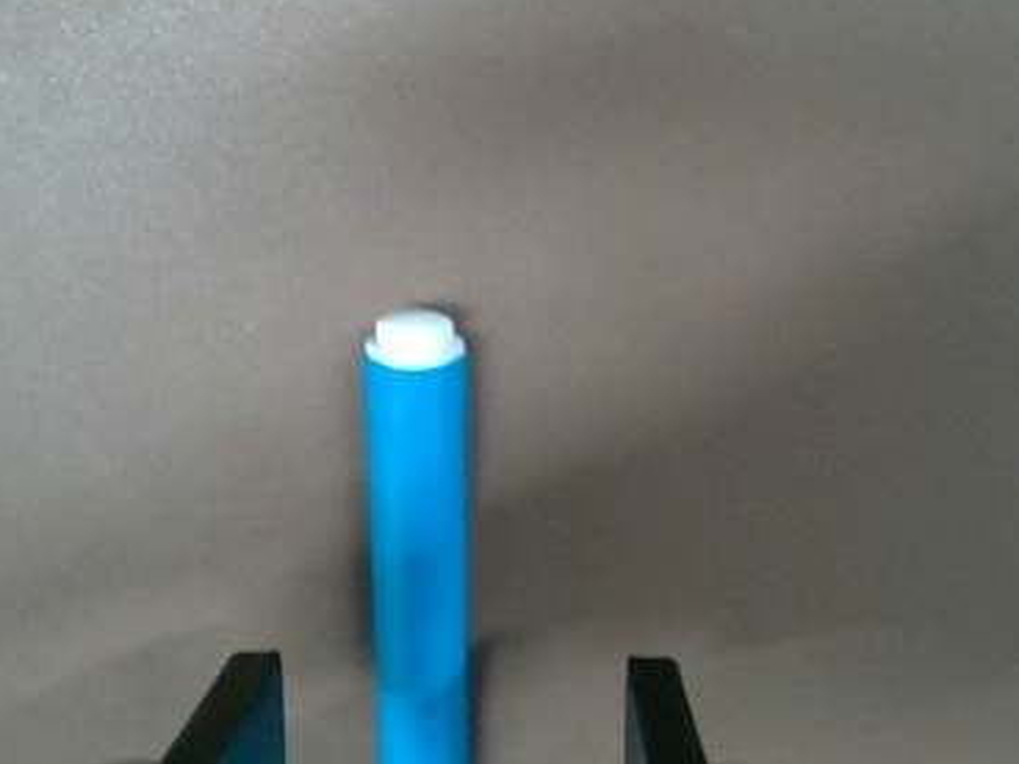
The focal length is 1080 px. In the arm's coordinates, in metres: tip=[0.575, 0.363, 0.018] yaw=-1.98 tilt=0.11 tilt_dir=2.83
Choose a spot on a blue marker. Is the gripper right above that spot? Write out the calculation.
Blue marker: at (419, 574)
Where the gripper would land: (466, 662)
Gap right in the picture ≈ -0.007 m
Gap up in the picture ≈ 0.017 m
Picture right, in the arm's axes = (cos(yaw), sin(yaw)) = (cos(-1.98), sin(-1.98)) = (-0.398, -0.917)
Picture up, in the arm's axes = (-sin(yaw), cos(yaw)) = (0.917, -0.398)
Move = gap right × picture right + gap up × picture up = -0.007 × (-0.398, -0.917) + 0.017 × (0.917, -0.398) = (0.018, 0.000) m
Target = tip + move = (0.575, 0.363) + (0.018, 0.000) = (0.593, 0.363) m
Distance to move = √(0.018² + 0.000²) = 0.018 m
Lined up (within 0.02 m)? 0.018 < 0.02, so yes
